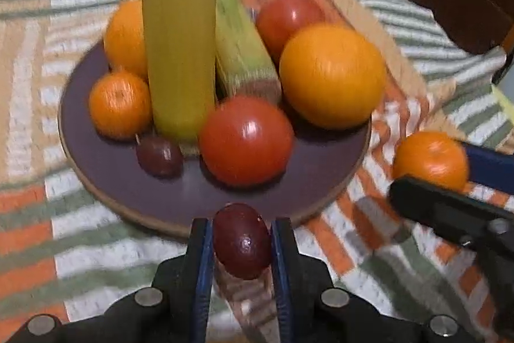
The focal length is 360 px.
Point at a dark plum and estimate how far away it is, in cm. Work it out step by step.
Pixel: (160, 157)
Endpoints: (135, 148), (183, 166)
Apparent span = sqrt((183 - 135)**2 + (166 - 148)**2) = 51 px
Real span ~ 2.8 cm
Depth = focal length * real span / apparent span = 360 * 2.8 / 51 = 19.8 cm
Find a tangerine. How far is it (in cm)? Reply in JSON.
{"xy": [431, 161], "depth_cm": 12.8}
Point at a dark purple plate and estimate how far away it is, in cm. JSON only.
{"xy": [128, 171], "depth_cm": 18.0}
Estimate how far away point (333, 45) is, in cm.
18.7
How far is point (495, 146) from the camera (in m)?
0.25
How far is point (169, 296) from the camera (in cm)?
8.4
